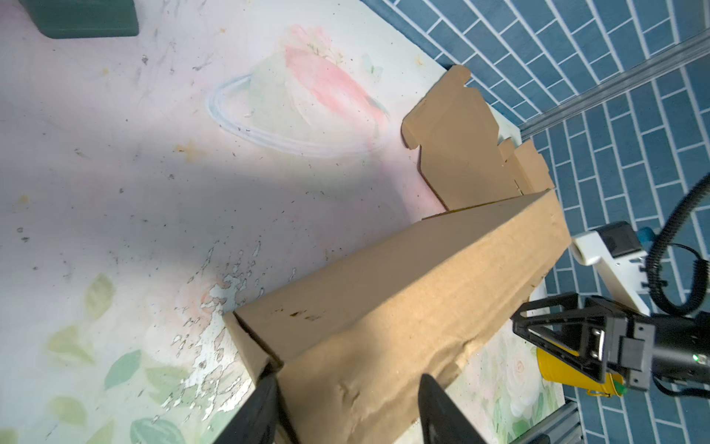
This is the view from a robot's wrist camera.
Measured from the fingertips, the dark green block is 13 inches away.
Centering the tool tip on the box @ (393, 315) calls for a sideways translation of 1 inch to the right.
